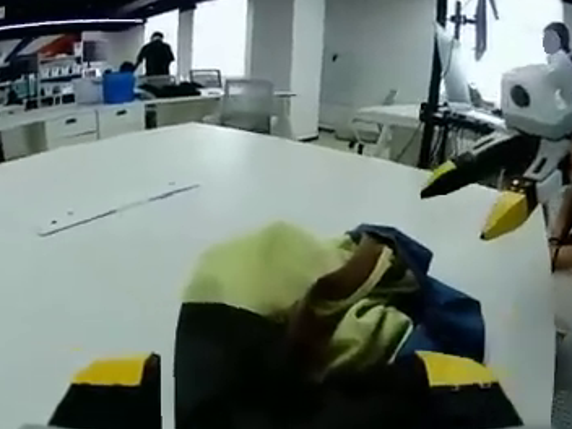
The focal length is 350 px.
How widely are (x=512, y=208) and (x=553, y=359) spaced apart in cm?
14.5

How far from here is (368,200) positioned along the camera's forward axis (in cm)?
56.2

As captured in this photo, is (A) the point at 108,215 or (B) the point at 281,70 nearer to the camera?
(A) the point at 108,215

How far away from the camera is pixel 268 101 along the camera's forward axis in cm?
289.0

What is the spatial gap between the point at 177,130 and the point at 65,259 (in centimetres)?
83.7

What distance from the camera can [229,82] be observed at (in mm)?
2929

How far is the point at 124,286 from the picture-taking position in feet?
1.007

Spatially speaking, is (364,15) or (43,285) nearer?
(43,285)

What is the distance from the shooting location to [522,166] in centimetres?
28.7

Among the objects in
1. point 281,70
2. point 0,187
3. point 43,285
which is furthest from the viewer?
point 281,70

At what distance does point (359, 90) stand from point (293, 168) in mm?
4649

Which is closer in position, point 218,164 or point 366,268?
point 366,268

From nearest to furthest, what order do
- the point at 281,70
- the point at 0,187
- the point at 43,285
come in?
the point at 43,285, the point at 0,187, the point at 281,70

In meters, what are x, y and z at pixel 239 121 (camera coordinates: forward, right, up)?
(2.861, -0.397, 0.804)

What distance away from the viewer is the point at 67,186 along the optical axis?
55.8 cm

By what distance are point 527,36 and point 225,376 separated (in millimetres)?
5045

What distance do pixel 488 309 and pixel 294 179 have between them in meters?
0.430

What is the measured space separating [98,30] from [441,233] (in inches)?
290.01

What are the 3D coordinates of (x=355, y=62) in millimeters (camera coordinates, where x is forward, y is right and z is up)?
(4792, 1057, 2308)

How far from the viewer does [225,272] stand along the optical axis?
21.4 cm

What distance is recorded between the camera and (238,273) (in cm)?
21.0

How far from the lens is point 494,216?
0.836 feet

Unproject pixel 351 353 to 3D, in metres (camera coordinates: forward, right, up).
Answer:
(0.190, 0.039, -0.083)
